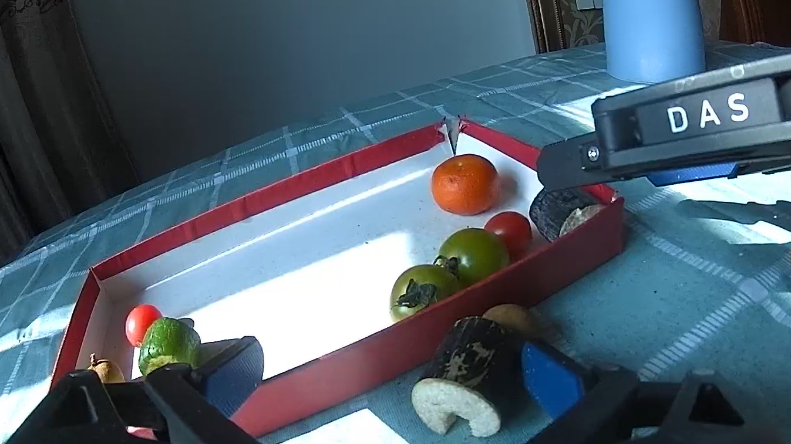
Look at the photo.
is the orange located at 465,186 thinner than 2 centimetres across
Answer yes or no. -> No
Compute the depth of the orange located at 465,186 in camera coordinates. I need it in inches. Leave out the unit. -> 10.5
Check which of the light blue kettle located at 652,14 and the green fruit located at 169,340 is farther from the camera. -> light blue kettle
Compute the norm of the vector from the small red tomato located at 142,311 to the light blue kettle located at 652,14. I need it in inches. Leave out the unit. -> 23.6
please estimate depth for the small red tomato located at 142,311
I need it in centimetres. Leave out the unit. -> 22.8
